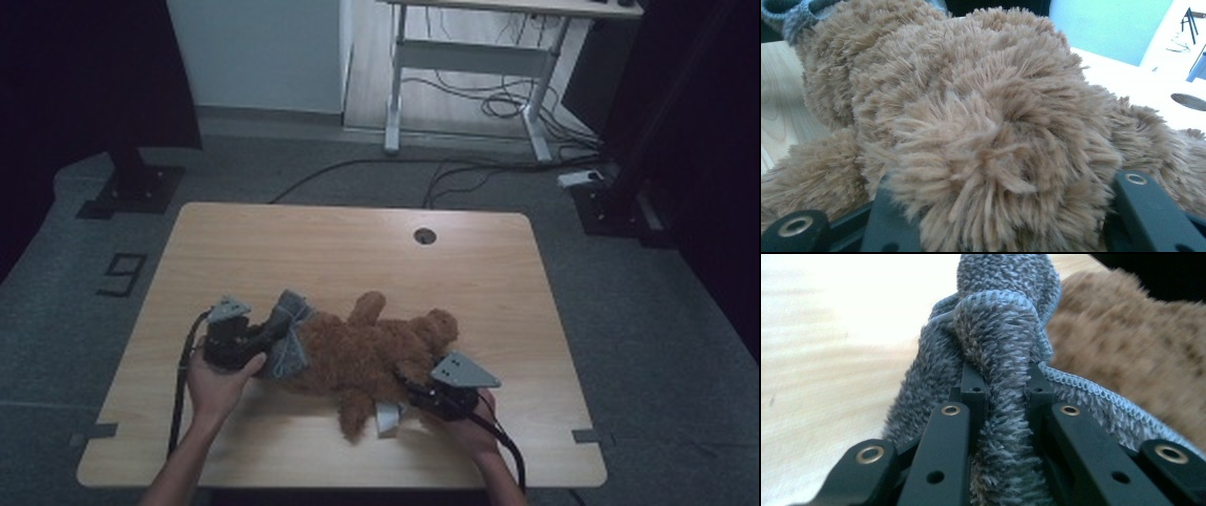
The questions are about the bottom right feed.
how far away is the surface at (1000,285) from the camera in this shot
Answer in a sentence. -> From the viewpoint of this photo, the surface at (1000,285) is 106 mm away.
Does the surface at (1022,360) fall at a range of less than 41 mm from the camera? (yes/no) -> no
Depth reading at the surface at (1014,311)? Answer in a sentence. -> The distance between the lens and the surface at (1014,311) is 97 mm.
